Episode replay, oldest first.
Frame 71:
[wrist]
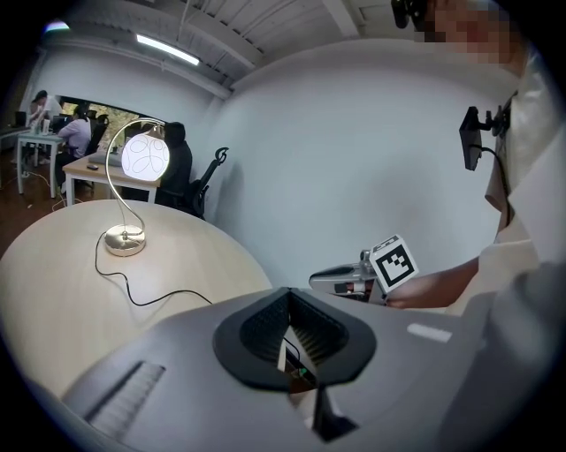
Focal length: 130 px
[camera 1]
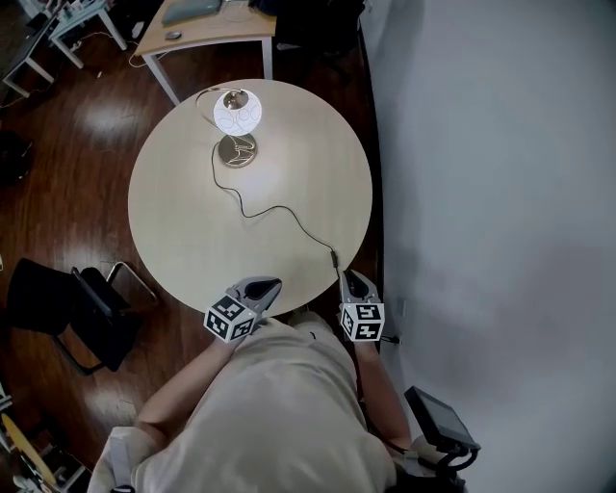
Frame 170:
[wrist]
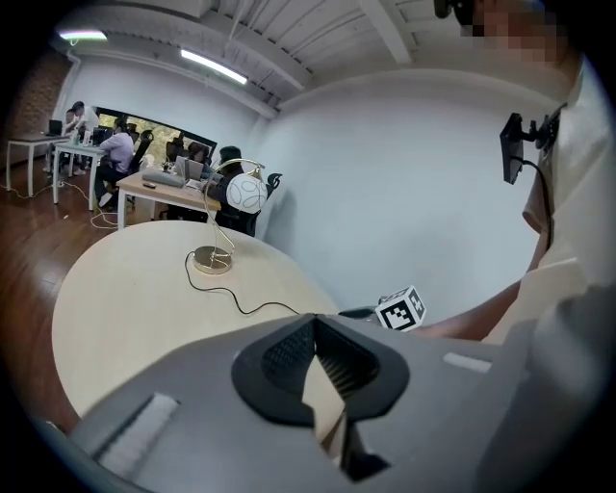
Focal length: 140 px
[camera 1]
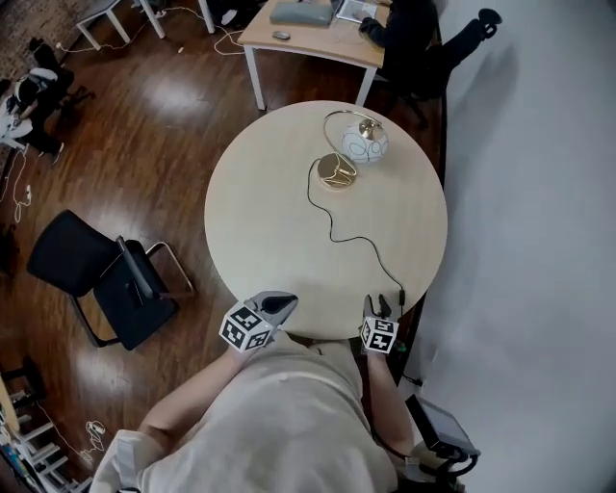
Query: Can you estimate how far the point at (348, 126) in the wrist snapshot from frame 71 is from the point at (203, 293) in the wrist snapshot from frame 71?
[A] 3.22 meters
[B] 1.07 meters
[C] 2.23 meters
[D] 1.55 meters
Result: B
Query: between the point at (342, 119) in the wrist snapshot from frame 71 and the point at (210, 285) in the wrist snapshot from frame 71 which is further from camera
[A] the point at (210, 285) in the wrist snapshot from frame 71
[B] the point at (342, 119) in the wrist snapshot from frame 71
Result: B
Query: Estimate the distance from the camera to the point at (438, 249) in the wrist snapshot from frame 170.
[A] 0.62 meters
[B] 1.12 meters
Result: A
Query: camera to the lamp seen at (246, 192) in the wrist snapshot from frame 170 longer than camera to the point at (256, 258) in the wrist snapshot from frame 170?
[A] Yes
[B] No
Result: B
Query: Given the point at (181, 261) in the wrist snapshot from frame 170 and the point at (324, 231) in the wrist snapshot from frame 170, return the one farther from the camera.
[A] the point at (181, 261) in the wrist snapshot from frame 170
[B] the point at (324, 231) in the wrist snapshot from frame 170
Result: B
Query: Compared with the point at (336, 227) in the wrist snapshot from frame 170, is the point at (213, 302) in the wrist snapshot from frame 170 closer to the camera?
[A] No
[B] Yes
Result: B
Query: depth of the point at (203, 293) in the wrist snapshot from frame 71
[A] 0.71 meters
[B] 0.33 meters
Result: B
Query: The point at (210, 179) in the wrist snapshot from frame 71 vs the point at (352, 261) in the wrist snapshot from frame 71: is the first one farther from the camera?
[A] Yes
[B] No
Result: A
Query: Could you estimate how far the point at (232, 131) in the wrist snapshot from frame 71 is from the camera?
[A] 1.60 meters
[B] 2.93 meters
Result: A
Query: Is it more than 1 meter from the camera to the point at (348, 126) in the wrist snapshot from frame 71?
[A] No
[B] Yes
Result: A
